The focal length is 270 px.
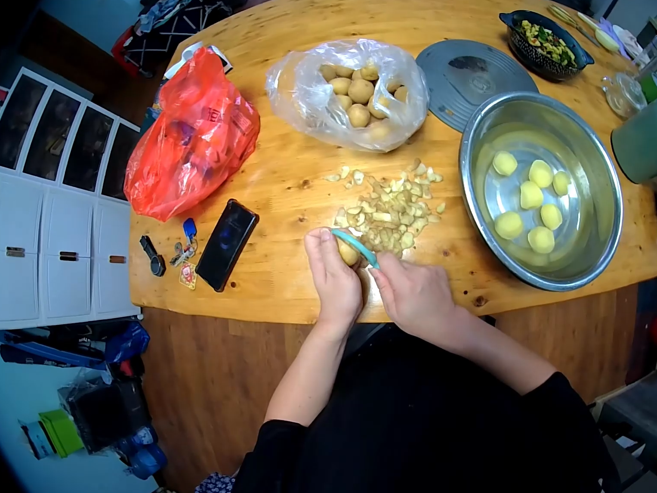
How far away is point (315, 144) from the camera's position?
46.5 cm

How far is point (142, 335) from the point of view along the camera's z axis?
1489mm

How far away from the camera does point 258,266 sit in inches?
18.67

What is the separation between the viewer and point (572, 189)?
1.013ft

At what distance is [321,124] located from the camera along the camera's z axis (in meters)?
0.409

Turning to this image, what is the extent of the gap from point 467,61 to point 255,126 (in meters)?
0.468

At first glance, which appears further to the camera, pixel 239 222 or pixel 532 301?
pixel 239 222

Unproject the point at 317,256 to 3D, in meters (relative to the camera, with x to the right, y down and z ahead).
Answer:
(-0.014, 0.014, 0.351)

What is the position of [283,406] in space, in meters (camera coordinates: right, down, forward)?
(-0.077, 0.250, 0.361)

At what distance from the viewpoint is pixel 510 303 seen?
349 mm

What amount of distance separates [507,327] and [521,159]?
98.9 cm

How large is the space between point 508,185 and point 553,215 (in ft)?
0.305

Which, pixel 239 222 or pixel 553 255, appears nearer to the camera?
pixel 553 255

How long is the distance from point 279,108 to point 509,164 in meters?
0.363

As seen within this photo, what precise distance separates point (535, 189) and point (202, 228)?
2.054ft

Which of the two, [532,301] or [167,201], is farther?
[167,201]

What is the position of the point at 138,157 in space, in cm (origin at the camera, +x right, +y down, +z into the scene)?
(-36.6, -16.9, 38.8)

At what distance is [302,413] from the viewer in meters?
0.356

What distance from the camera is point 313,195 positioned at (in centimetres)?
45.7

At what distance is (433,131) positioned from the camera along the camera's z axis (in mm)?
408

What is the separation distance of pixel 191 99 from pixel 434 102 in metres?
0.432
